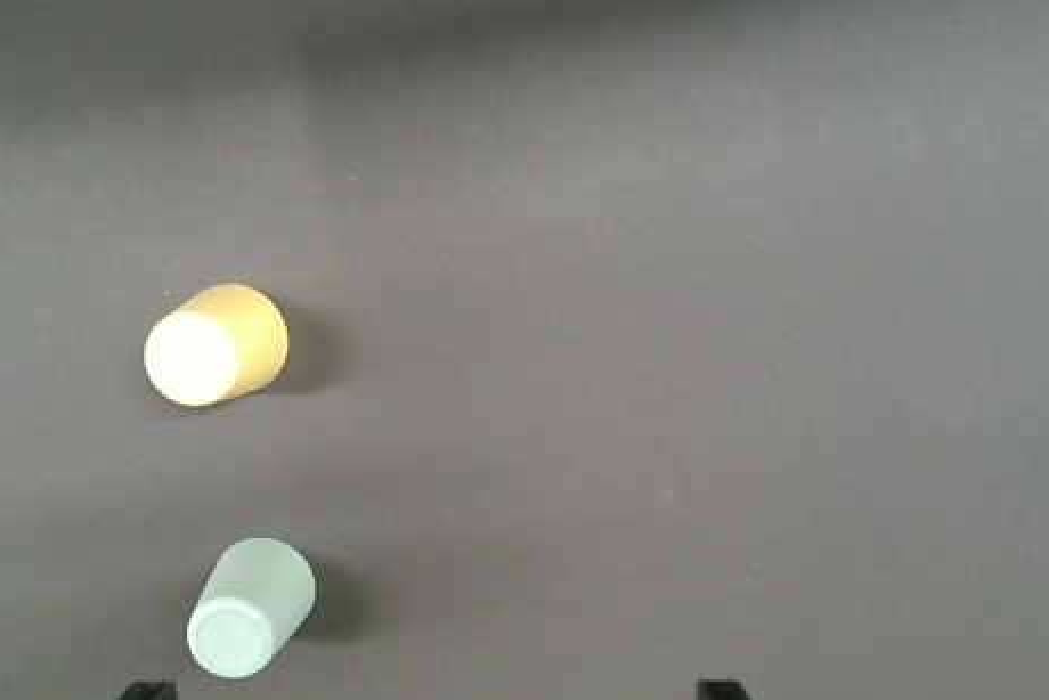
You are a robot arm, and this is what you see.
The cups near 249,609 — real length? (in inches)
4.0
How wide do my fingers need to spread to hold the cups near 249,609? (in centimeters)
6.6
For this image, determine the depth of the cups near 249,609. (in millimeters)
550
